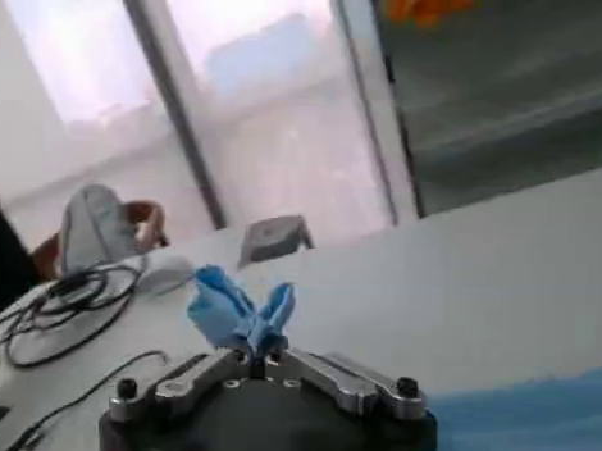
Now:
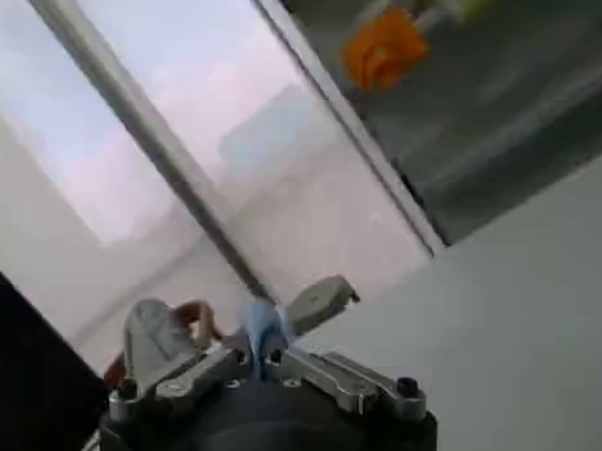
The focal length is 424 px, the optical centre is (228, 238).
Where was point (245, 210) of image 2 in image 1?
[224, 122]
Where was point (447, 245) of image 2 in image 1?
[422, 216]
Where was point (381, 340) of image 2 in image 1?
[344, 287]
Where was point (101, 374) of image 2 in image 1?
[32, 250]
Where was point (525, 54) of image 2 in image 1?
[560, 43]
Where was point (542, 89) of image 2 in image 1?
[565, 84]
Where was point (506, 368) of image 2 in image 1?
[479, 350]
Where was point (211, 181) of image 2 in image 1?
[198, 79]
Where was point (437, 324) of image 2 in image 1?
[410, 287]
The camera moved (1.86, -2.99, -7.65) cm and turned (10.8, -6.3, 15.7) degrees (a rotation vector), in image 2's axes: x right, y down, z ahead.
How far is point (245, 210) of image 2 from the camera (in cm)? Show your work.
Same point in image 1: (224, 122)
Lens distortion: small
Corrected for the turn = (224, 122) rotated by (-10.8, 6.3, -15.7) degrees = (250, 203)
Disparity in y = 203 - 210 = -7 px, too small to triangulate
Depth: about 186.1 cm
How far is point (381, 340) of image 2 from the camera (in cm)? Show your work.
Same point in image 1: (344, 287)
Lens distortion: small
Corrected for the turn = (344, 287) rotated by (-10.8, 6.3, -15.7) degrees = (422, 330)
Disparity in x = 422 - 381 = 41 px
Pixels from centre = 422 - 228 = 194 px
Depth = (focal length * move right - pixels from centre * move ahead) / disparity = (424 * 1.86 - 194 * (-7.65)) / 41 = (788.64 - (-1484.1)) / 41 = 2272.74 / 41 = 55.4 cm
